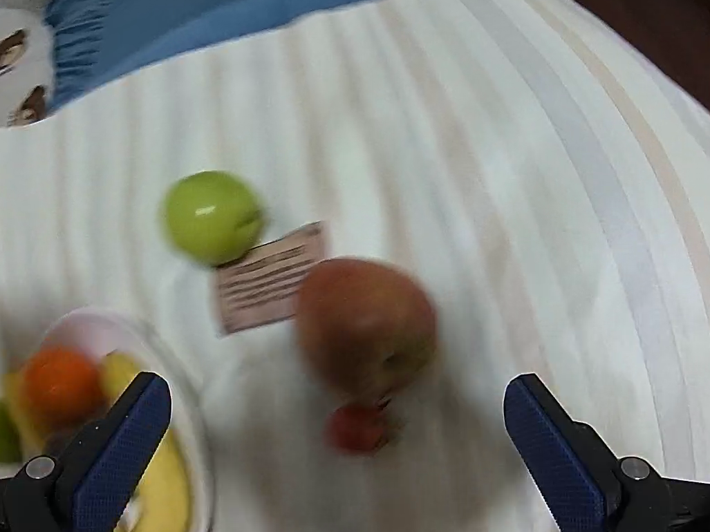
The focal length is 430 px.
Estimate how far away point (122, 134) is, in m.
0.306
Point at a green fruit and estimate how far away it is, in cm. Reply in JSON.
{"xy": [213, 216], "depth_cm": 22.5}
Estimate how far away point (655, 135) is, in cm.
16.4
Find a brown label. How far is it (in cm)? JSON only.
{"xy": [256, 288], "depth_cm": 22.9}
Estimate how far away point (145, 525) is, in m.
0.213
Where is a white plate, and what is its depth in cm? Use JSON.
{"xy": [95, 331], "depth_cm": 26.7}
